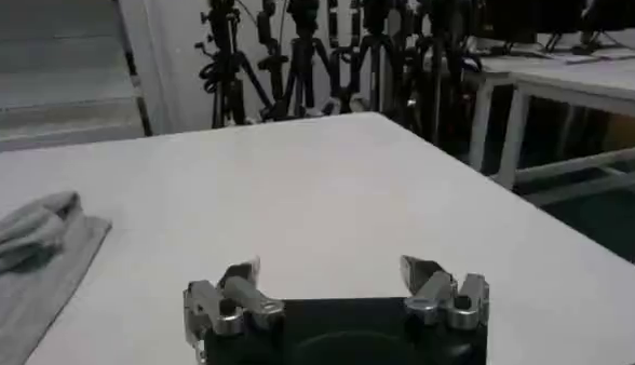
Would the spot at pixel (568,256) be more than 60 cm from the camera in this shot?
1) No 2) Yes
1
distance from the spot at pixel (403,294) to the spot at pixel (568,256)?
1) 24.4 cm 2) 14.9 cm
2
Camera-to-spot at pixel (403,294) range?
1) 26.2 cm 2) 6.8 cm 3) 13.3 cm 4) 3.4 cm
1
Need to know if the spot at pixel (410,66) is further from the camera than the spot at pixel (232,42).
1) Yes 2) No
1
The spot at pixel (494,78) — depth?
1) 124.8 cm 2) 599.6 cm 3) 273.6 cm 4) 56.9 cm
1
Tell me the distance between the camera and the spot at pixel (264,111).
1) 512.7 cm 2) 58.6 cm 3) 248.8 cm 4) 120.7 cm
4
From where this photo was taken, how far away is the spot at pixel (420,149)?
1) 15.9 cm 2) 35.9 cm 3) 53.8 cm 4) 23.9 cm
3
